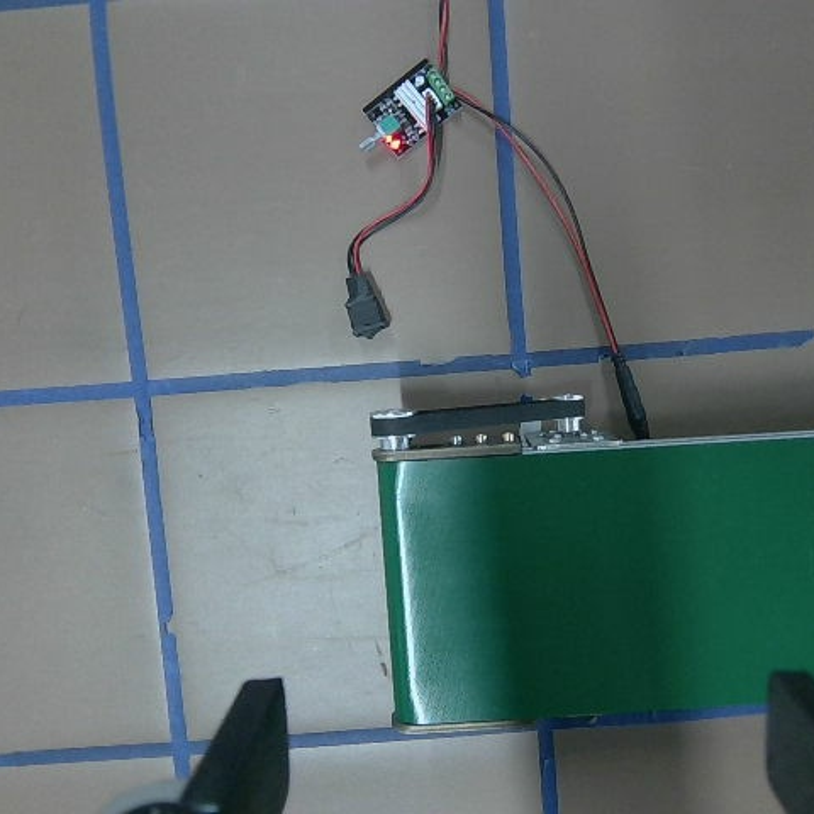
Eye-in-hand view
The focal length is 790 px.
The gripper-frame move from the fingertips to the circuit board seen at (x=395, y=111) is 53 millimeters left, 201 millimeters up and 339 millimeters forward.
